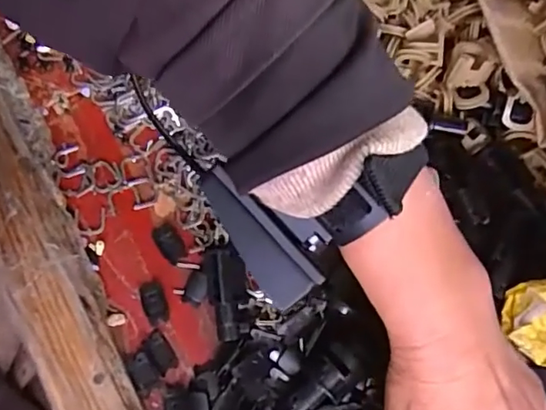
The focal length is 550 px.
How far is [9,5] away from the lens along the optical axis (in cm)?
18.7

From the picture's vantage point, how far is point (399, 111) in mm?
204

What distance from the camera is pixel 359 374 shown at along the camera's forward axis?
0.303 m

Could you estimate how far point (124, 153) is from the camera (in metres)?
0.354

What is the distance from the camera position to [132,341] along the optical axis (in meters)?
0.325

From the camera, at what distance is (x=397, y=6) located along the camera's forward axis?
0.350 meters

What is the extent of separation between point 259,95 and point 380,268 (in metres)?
0.085

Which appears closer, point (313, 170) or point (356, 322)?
point (313, 170)

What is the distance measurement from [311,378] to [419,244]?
11.6 cm

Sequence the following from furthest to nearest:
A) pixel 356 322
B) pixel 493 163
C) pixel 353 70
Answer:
pixel 493 163 → pixel 356 322 → pixel 353 70

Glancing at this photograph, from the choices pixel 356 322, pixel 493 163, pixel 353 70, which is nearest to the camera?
pixel 353 70

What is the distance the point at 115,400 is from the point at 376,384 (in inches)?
5.63

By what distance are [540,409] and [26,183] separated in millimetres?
305

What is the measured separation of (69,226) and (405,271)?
8.29 inches

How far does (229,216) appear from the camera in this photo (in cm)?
24.3

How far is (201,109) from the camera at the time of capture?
206 mm

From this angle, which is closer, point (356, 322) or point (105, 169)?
point (356, 322)

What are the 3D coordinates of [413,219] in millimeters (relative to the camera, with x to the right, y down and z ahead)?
(55, 6, 213)

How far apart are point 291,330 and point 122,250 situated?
0.113m

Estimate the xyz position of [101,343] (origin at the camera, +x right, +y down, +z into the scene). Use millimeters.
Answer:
(-96, 78, 313)

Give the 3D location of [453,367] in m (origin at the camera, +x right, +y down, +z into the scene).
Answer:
(0.076, 0.068, 0.231)

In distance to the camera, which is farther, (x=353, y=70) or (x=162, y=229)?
(x=162, y=229)

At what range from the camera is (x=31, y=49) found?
371 millimetres
